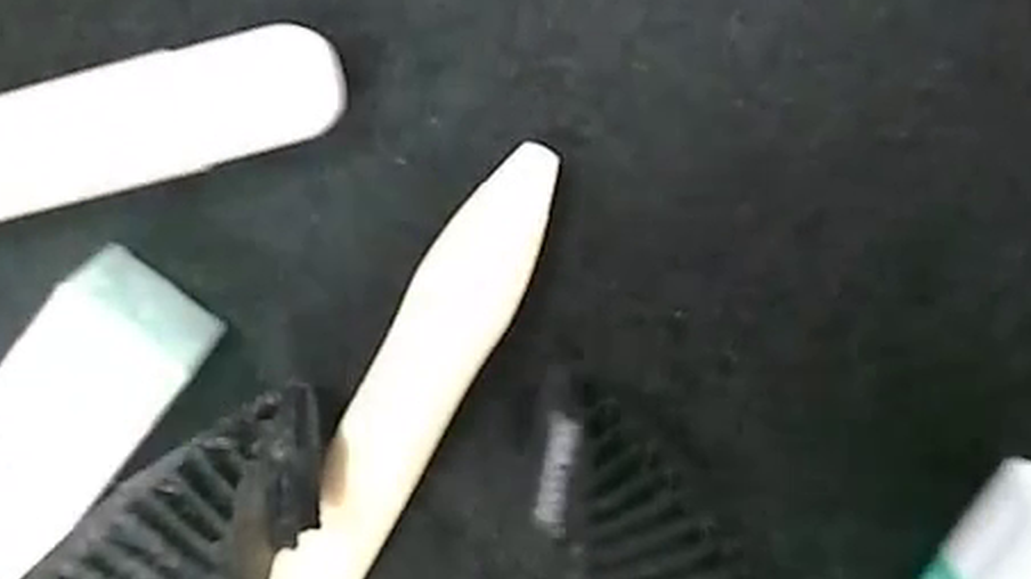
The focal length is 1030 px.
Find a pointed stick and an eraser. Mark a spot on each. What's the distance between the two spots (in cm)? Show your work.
Pointed stick: pixel (445, 304), depth ~ 11.9 cm
Eraser: pixel (17, 463), depth ~ 12.6 cm
Difference in the image plane ~ 5.5 cm
Depth difference = 12.6 - 11.9 = 0.7 cm
Total distance = sqrt(difference in the image plane**2 + depth difference**2) = sqrt(5.5**2 + 0.7**2) = 5.5 cm
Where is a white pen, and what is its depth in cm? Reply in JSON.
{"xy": [17, 162], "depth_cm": 11.8}
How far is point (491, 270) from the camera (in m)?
0.117
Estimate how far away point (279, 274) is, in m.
0.125
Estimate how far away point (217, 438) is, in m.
0.120
